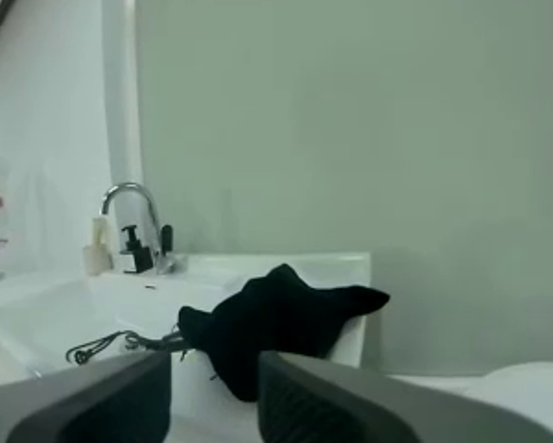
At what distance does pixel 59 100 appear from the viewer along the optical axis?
3.080 feet

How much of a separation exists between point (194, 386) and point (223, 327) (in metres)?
0.08

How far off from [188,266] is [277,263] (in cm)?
24.9

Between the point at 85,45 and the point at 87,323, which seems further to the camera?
the point at 85,45

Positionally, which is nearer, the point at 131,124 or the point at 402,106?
the point at 402,106

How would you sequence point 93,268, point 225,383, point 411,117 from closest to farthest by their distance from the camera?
point 225,383, point 411,117, point 93,268

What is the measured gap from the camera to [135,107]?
91.2cm

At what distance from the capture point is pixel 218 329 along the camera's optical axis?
1.157ft

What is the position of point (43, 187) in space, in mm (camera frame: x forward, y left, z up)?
(1086, 1169, 174)

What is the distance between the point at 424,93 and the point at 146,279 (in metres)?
0.84

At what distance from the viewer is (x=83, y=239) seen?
954mm

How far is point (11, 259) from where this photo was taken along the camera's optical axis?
1.03 m

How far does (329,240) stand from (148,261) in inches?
20.24

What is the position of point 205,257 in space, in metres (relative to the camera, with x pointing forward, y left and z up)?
(0.722, 0.187, -0.098)

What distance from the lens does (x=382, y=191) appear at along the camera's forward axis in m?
0.69

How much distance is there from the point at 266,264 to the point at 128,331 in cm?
41.8

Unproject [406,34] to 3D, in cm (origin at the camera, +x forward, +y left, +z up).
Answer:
(60.9, -34.3, 45.4)

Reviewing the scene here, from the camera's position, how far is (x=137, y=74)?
0.92 metres

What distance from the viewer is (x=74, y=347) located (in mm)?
542

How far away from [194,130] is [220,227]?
335mm

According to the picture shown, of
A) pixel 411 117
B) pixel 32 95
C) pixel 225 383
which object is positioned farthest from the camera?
pixel 32 95

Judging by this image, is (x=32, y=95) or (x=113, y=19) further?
(x=32, y=95)

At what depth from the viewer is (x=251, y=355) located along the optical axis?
1.017ft
